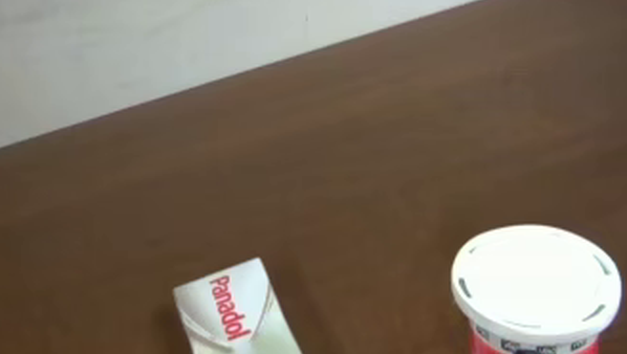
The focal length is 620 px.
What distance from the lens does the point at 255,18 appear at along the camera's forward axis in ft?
1.967

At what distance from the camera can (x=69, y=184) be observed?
0.502 m

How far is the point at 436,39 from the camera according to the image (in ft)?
1.943

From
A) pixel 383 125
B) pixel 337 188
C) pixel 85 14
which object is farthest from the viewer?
pixel 85 14

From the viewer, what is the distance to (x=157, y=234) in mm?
423

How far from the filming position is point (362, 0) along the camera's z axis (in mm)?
620

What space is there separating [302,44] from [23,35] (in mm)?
271

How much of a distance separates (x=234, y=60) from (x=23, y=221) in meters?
0.260

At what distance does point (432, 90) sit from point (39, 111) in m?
0.374

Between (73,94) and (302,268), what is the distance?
0.347 m

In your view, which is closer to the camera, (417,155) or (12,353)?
(12,353)

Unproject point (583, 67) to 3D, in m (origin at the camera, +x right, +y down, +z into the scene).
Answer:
(0.197, -0.081, 0.496)

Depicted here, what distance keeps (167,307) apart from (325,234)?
0.350 feet

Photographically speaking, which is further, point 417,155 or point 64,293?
point 417,155

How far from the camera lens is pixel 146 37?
580mm

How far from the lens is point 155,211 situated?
0.446 meters

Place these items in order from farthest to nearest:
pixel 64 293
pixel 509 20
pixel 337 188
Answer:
pixel 509 20
pixel 337 188
pixel 64 293

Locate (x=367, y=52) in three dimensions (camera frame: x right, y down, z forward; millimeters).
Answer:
(49, -116, 595)

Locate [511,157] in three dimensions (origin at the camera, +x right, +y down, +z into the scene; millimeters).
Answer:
(123, -12, 421)

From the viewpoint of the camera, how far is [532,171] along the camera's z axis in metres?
0.406

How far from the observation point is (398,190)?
414 mm

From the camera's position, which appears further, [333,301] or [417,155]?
[417,155]

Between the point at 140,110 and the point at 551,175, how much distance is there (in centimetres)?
37.5
